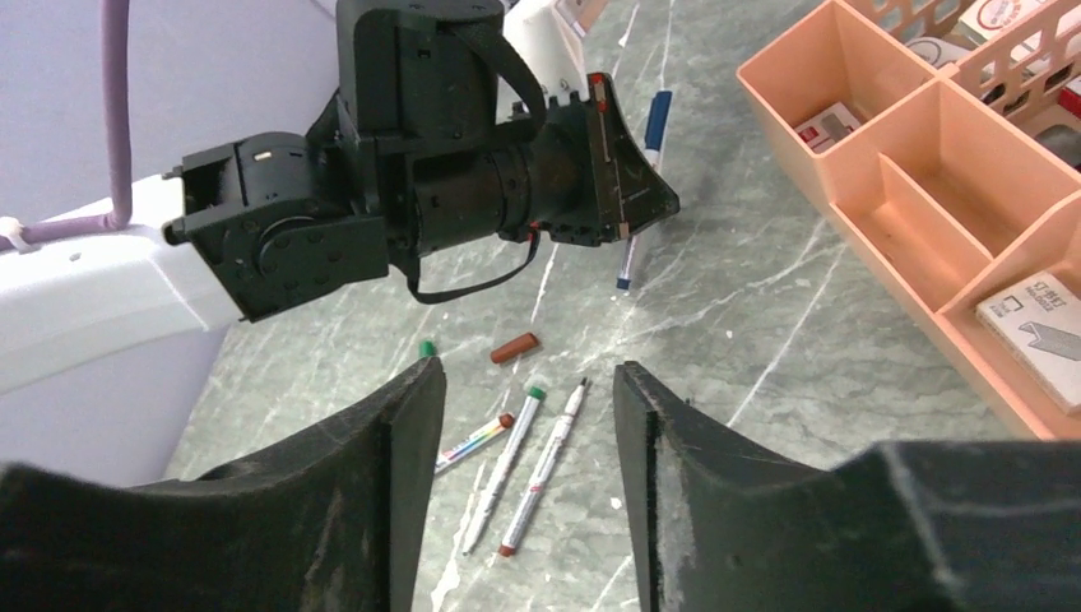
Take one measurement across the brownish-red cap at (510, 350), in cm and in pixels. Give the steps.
True span ~ 4.3 cm
Edge pixels: (491, 360), (537, 337)
Apparent span = sqrt((537 - 491)**2 + (360 - 337)**2) = 51 px
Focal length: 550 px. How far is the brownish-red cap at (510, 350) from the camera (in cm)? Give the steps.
Distance = focal length * true span / apparent span = 550 * 4.3 / 51 = 46.4 cm
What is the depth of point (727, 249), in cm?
37.9
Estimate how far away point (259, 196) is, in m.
0.24
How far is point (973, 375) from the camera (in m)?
0.26
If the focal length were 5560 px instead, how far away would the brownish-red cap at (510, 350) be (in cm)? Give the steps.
Distance = focal length * true span / apparent span = 5560 * 4.3 / 51 = 468.8 cm
